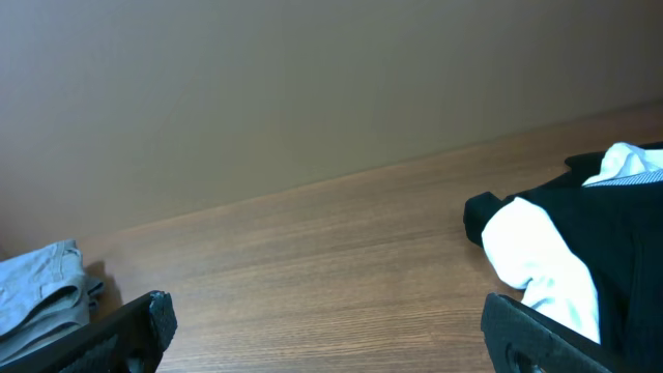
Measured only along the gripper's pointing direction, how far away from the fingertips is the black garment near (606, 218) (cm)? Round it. Around 20 cm forward.
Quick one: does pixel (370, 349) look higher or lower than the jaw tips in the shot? In the shot, pixel (370, 349) appears lower than the jaw tips.
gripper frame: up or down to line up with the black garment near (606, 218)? In the gripper frame, the vertical direction toward the black garment near (606, 218) is down.
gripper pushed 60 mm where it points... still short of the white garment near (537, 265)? yes
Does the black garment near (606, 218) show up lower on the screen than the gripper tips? No.
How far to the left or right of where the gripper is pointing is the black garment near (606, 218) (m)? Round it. That's 0.26 m right.
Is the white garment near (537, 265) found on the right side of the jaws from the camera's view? yes
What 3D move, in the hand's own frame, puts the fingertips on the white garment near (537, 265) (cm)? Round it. The gripper should go 17 cm right, 10 cm down and 15 cm forward.
